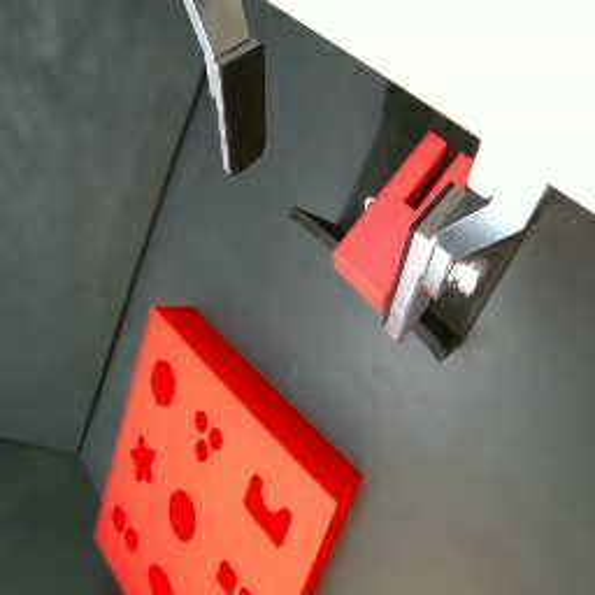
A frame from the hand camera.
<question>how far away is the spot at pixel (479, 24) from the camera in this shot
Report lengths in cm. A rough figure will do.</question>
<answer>Depth: 7 cm.</answer>
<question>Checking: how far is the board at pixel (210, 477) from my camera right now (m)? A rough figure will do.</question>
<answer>About 0.32 m.</answer>
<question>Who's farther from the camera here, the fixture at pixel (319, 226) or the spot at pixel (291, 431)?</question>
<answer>It's the spot at pixel (291, 431).</answer>
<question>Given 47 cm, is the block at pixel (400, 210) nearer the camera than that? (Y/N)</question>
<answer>Y</answer>
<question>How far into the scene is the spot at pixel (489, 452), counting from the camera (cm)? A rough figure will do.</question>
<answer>About 25 cm from the camera.</answer>
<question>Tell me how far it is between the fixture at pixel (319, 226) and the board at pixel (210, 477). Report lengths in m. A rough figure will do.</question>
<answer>Straight line: 0.20 m.</answer>
